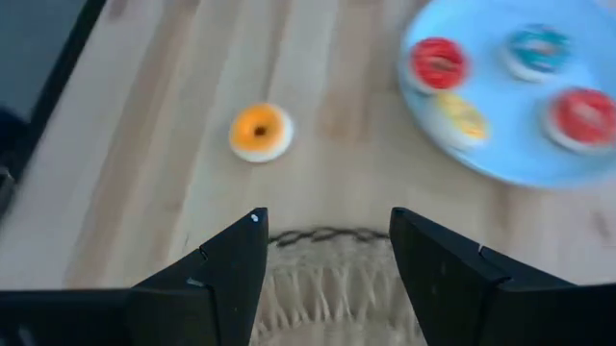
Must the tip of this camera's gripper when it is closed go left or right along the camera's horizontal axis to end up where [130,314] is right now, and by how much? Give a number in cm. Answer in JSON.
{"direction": "left", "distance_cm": 3.0}

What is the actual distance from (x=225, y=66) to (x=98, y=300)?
0.266 metres

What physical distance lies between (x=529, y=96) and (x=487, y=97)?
1.33 inches

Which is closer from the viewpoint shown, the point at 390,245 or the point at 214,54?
the point at 390,245

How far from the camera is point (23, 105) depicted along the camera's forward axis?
0.878 ft

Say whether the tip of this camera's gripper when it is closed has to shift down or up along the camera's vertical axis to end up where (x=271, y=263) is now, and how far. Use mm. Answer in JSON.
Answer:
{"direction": "down", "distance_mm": 45}

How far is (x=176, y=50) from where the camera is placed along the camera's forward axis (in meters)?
0.281

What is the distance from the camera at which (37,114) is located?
265 mm

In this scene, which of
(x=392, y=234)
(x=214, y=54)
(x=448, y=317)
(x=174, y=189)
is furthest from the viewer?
(x=214, y=54)

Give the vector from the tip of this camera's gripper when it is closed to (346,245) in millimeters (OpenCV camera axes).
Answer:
(19, 33, 110)

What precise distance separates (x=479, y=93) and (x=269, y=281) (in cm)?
21.9

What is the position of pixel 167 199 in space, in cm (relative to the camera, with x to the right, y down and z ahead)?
(-10.5, 2.1, 23.9)

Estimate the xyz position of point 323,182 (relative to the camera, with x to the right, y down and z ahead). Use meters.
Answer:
(0.014, 0.008, 0.238)

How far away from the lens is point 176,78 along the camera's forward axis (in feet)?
0.893

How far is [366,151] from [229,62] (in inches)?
5.60

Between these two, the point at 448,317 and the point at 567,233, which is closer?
the point at 448,317

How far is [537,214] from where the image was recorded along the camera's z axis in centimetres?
22.3

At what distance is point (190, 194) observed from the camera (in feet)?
0.786

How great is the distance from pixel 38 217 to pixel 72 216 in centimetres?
2.7

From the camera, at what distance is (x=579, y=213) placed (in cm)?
22.2

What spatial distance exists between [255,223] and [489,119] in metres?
0.227

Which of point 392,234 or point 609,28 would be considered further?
point 609,28

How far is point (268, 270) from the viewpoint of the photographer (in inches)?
8.55

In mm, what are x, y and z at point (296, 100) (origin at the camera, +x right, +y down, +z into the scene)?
(-7, -59, 260)

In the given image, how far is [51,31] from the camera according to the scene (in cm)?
29.3

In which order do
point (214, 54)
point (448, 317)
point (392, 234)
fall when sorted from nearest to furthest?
point (448, 317)
point (392, 234)
point (214, 54)

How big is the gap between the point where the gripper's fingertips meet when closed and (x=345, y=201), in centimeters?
12.5
